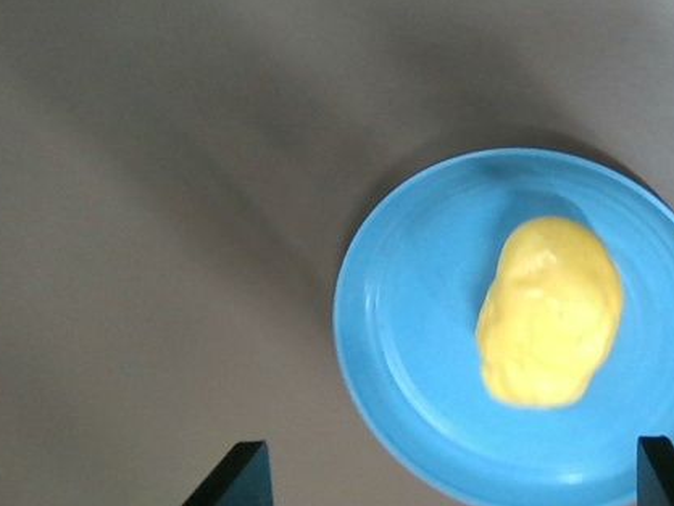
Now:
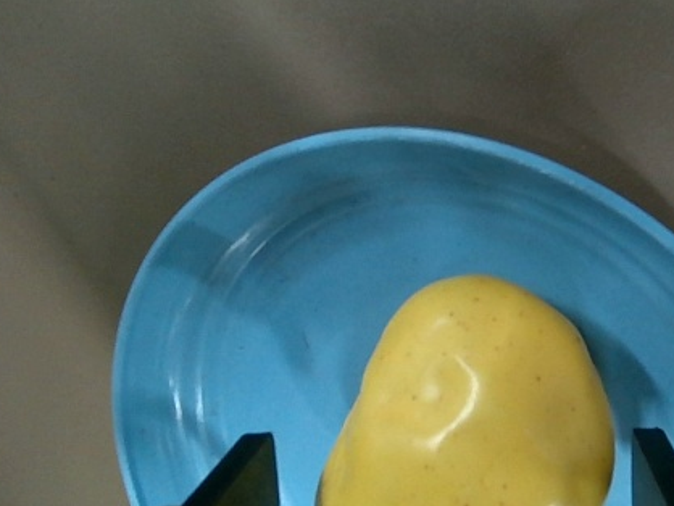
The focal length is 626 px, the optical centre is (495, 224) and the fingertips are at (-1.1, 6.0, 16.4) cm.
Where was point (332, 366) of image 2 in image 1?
[456, 285]
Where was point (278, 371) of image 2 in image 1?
[422, 295]
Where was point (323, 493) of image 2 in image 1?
[483, 330]
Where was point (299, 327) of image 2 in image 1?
[434, 267]
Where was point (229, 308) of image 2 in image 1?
[392, 263]
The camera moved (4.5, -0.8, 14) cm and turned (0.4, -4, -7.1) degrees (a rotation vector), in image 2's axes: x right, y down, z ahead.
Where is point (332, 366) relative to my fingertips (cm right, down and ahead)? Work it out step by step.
Same point in image 1: (456, 285)
Lens distortion: small
With the camera's turn undone = (456, 285) rotated by (-0.4, 4, 7.1) degrees = (492, 287)
Shift in x = 492 - 332 = 160 px
Pixels from centre = 492 - 495 = -3 px
Depth = (focal length × move right - pixels from centre × move ahead) / shift = (626 × 4.5 - (-3) × 14) / 160 = (2817 - (-42)) / 160 = 2859 / 160 = 17.9 cm
Right of the camera = (x - centre x) × depth / focal length = (332 - 495) × 17.9 / 626 = -4.7 cm
Down from the camera = (y - centre y) × depth / focal length = (366 - 224) × 17.9 / 626 = 4.1 cm
Offset = (right, down, depth) - fingertips = (-4.7, 4.1, 17.9) - (-1.1, 6.0, 16.4) = (-3.6, -1.9, 1.5) cm
Between the fingers? no
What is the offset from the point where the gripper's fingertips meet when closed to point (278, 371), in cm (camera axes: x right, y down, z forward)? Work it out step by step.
Same point in image 1: (422, 295)
Lens distortion: small
With the camera's turn undone = (422, 295) rotated by (-0.4, 4, 7.1) degrees = (457, 292)
Shift in x = 457 - 278 = 179 px
Pixels from centre = 457 - 495 = -38 px
Depth = (focal length × move right - pixels from centre × move ahead) / shift = (626 × 4.5 - (-38) × 14) / 179 = (2817 - (-532)) / 179 = 3349 / 179 = 18.7 cm
Right of the camera = (x - centre x) × depth / focal length = (278 - 495) × 18.7 / 626 = -6.5 cm
Down from the camera = (y - centre y) × depth / focal length = (371 - 224) × 18.7 / 626 = 4.4 cm
Offset = (right, down, depth) - fingertips = (-6.5, 4.4, 18.7) - (-1.1, 6.0, 16.4) = (-5.4, -1.6, 2.3) cm
Between the fingers? no
